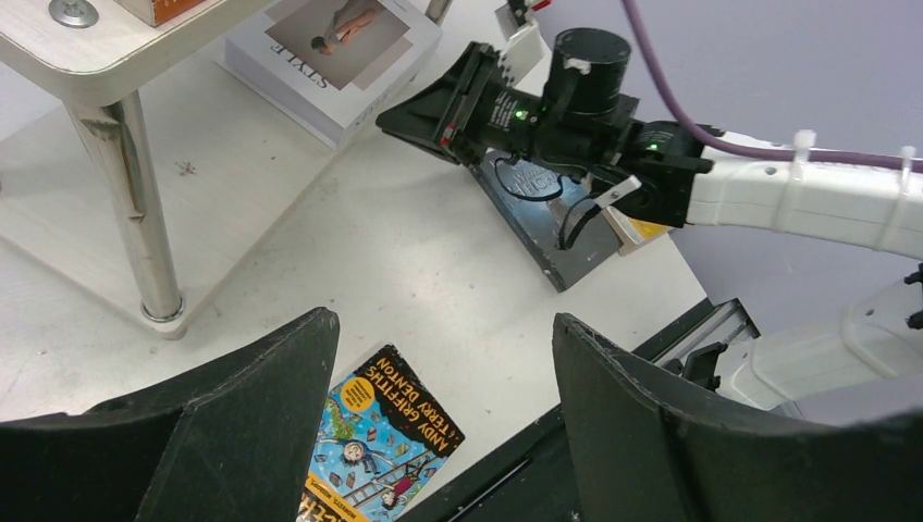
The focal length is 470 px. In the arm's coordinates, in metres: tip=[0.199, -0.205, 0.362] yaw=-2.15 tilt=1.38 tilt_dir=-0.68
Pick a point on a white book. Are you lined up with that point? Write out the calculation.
White book: at (328, 54)
Going straight down, the gripper lands at: (286, 440)
Error right in the image ≈ -0.035 m, ignoring height (the point only appears right of the landing spot because of the viewpoint)
Error up in the image ≈ 0.370 m
Image right, in the arm's axes = (cos(yaw), sin(yaw)) = (cos(-2.15), sin(-2.15)) = (-0.547, -0.837)
Image up, in the arm's axes = (-sin(yaw), cos(yaw)) = (0.837, -0.547)
Move = error right · image right + error up · image up = -0.035 · (-0.547, -0.837) + 0.370 · (0.837, -0.547) = (0.329, -0.173) m
New position = tip + move = (0.199, -0.205) + (0.329, -0.173) = (0.528, -0.378) m
Length of the move = √(0.329² + (-0.173)²) = 0.372 m
Lined up (within 0.02 m)? 0.372 ≥ 0.02, so no
